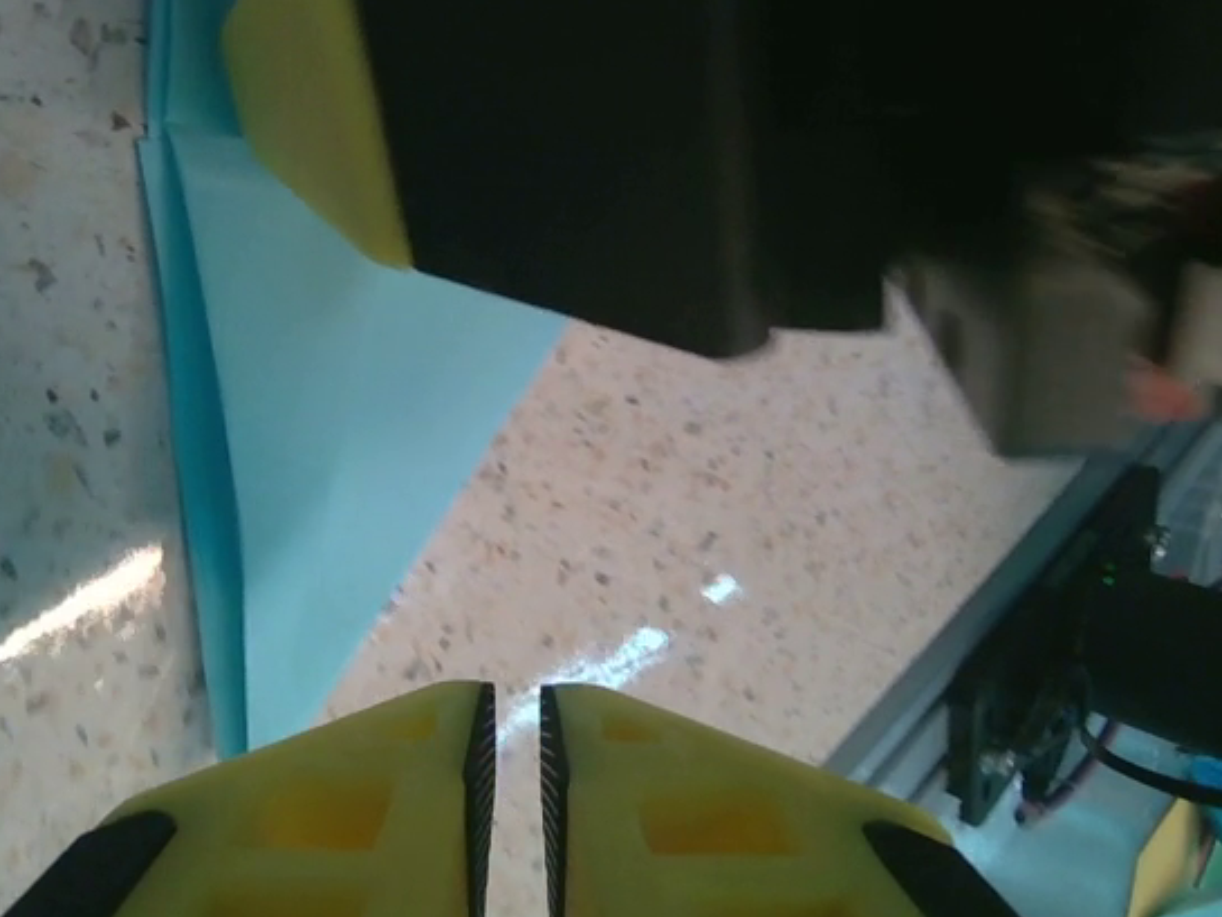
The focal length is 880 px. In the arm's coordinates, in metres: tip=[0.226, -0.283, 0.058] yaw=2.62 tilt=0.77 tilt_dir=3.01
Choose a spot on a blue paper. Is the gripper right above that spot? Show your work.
Blue paper: at (344, 386)
Going straight down, the gripper lands at: (297, 583)
Offset right in the image ≈ 0.009 m
Offset up in the image ≈ 0.028 m
Image right, in the arm's axes = (cos(yaw), sin(yaw)) = (cos(2.62), sin(2.62)) = (-0.867, 0.498)
Image up, in the arm's axes = (-sin(yaw), cos(yaw)) = (-0.498, -0.867)
Move = offset right × image right + offset up × image up = 0.009 × (-0.867, 0.498) + 0.028 × (-0.498, -0.867) = (-0.022, -0.020) m
New position = tip + move = (0.226, -0.283) + (-0.022, -0.020) = (0.204, -0.303) m
Distance to move = √((-0.022)² + (-0.020)²) = 0.030 m
Lined up (within 0.02 m)? 0.030 ≥ 0.02, so no
